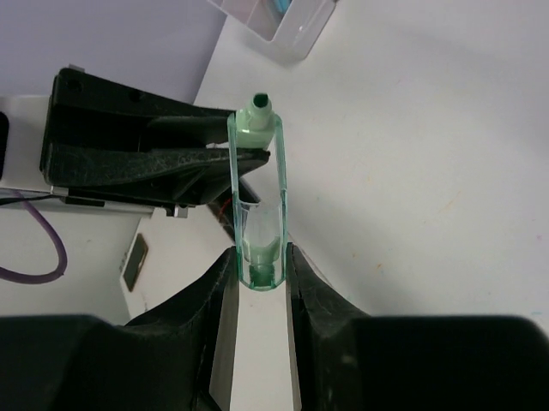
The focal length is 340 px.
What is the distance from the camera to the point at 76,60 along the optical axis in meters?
0.65

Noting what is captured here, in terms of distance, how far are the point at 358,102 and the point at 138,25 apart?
0.50 metres

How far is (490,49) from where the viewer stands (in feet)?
1.07

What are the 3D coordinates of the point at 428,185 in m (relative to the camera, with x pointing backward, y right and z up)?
(-0.366, 0.165, 0.025)

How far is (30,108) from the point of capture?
0.20 metres

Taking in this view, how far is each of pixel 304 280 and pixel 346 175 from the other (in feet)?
1.20

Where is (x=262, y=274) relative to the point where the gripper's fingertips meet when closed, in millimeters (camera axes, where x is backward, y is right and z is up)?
(5, 0, -9)

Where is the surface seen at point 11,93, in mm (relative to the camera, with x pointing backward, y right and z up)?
(-632, -499, 216)

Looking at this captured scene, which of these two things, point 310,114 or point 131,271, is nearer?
point 310,114

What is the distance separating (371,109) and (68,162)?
35.1 cm

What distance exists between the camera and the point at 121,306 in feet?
3.79

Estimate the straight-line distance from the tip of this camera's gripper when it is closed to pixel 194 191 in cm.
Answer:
10.5

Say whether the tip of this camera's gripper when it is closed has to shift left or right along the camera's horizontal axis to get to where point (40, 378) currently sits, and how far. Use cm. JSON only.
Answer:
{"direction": "left", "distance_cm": 1.6}

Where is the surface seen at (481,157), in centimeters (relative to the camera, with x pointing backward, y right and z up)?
(-32.8, 20.0, 4.9)

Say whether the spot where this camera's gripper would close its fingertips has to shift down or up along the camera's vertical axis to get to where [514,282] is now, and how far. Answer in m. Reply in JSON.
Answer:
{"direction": "down", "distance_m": 0.048}

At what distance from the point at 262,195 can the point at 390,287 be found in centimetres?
26.8

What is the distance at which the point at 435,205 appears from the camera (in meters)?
0.36

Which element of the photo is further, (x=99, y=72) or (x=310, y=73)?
(x=99, y=72)

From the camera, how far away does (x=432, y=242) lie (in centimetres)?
35.8

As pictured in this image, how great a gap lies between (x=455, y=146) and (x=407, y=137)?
5.7cm

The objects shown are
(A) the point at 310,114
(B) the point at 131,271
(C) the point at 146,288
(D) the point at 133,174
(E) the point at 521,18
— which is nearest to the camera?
(D) the point at 133,174

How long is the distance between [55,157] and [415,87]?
1.186 feet

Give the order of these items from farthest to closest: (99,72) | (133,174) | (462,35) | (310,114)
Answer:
(99,72) → (310,114) → (462,35) → (133,174)

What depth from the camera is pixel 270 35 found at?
1.659 ft

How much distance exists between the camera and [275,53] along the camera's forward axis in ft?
1.90

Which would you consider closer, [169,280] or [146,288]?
[169,280]

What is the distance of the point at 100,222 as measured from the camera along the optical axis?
3.024ft
